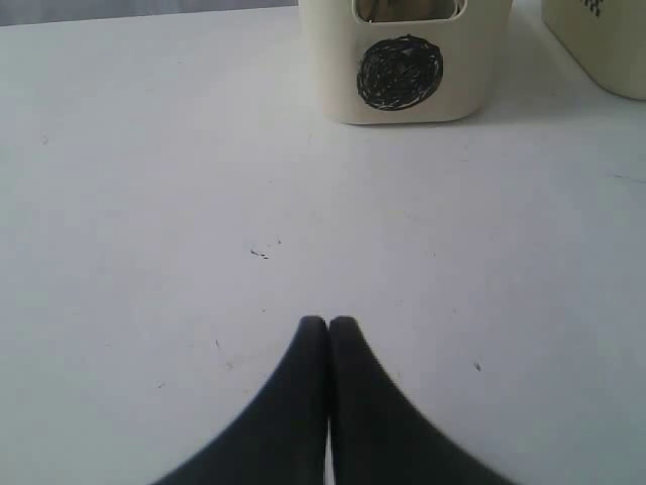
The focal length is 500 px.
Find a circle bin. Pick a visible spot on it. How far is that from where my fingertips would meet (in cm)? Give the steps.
Where the fingertips would meet: pixel (328, 352), depth ≈ 12.0 cm
Circle bin: pixel (404, 91), depth ≈ 37.4 cm
Forward = object depth - fingertip depth = 37.4 - 12.0 = 25.4 cm
Right of the fingertips ≈ 6.1 cm
Down from the fingertips ≈ -12.8 cm
Distance = √(forward² + right² + down²) = √(25.4² + 6.1² + (-12.8)²) = 29.1 cm
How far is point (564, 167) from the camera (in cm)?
35.5
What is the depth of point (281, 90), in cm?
46.0
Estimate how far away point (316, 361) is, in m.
0.09
